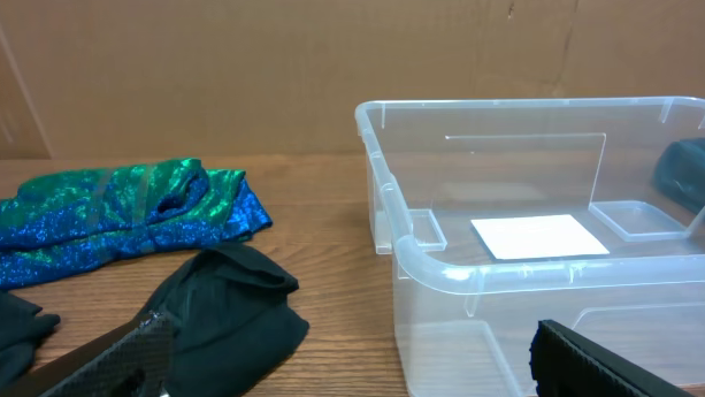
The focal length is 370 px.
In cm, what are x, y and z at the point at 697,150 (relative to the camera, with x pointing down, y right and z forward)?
(-5.2, 37.1, 40.0)

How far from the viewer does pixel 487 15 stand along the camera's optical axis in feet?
1.76

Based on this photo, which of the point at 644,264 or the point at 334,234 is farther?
the point at 334,234

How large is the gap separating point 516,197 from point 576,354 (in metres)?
0.40

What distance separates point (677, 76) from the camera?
23.72 inches

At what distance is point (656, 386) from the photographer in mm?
62

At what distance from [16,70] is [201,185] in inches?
13.34

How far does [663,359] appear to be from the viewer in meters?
0.23

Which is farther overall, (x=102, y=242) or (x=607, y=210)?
(x=607, y=210)

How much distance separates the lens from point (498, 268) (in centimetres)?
16.9

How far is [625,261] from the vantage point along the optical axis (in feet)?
0.56

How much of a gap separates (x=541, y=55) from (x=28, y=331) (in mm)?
689

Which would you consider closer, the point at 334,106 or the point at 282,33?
the point at 282,33

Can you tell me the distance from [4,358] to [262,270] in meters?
0.18

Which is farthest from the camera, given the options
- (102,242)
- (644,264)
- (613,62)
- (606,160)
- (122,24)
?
(613,62)

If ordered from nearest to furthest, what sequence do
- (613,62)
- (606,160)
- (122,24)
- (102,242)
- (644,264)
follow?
(644,264) < (102,242) < (606,160) < (122,24) < (613,62)

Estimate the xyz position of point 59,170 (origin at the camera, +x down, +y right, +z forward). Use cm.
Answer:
(-4.2, -44.3, 55.6)

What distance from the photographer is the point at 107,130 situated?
576mm

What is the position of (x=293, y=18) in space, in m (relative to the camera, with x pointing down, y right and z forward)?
(-0.249, -0.082, 0.518)

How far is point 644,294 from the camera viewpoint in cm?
18.7

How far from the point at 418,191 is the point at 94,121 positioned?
0.50 metres

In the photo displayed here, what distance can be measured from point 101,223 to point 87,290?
0.08 metres

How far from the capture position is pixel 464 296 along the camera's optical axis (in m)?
0.17
